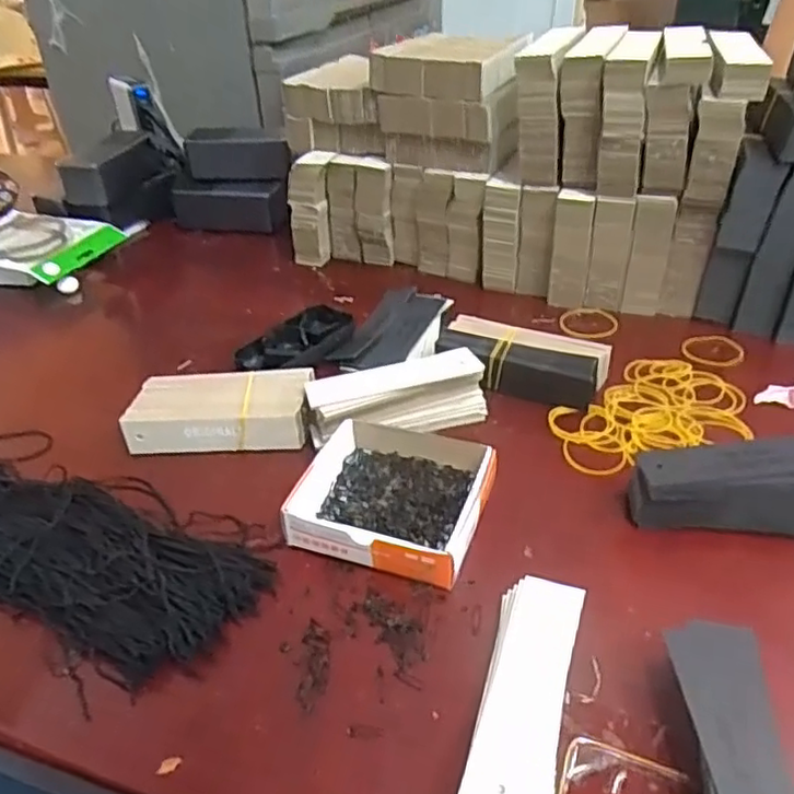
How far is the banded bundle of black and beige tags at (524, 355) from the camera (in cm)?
56.7
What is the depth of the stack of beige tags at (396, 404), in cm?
52.4
